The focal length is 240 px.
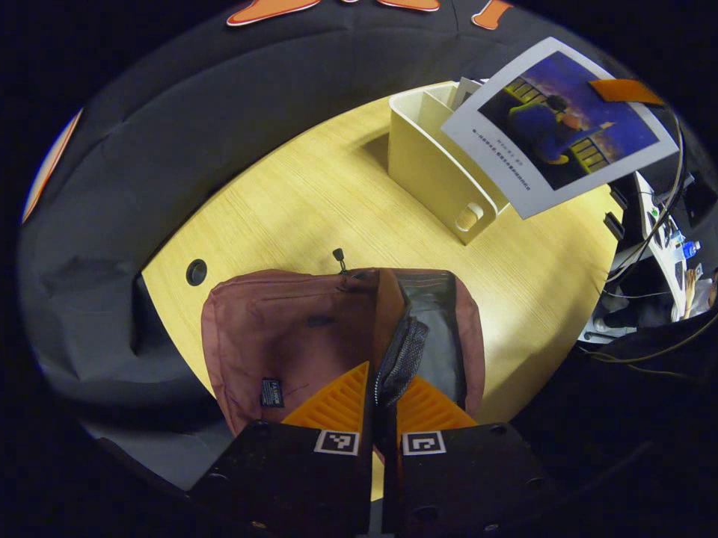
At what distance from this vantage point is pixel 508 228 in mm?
408

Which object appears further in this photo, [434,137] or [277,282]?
[434,137]

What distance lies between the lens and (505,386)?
0.333m

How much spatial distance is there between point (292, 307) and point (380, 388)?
19.9 cm

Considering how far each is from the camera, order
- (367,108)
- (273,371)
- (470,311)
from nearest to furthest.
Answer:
(273,371)
(470,311)
(367,108)

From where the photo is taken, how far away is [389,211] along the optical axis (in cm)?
42.3

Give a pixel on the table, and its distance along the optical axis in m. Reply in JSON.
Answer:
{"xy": [316, 202], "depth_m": 0.433}

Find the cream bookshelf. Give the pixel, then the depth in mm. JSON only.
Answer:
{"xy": [431, 168], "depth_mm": 321}

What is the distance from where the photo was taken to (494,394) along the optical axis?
1.086 ft

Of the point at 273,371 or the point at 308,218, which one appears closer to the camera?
the point at 273,371

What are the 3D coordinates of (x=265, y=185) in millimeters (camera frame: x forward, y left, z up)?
(449, 200, 199)

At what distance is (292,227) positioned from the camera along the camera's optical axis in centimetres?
42.2

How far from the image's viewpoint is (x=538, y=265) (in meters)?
0.388

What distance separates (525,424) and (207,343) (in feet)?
1.807

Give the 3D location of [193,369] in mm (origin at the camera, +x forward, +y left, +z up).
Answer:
(357, 341, -226)

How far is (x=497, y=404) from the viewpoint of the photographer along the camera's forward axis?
1.063ft

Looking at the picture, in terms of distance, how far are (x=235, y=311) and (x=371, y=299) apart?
17.4cm

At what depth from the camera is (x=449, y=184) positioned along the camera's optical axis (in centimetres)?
31.7

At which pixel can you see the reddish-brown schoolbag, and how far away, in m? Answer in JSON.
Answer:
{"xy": [286, 337], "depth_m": 0.276}

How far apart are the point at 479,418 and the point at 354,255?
1.379ft
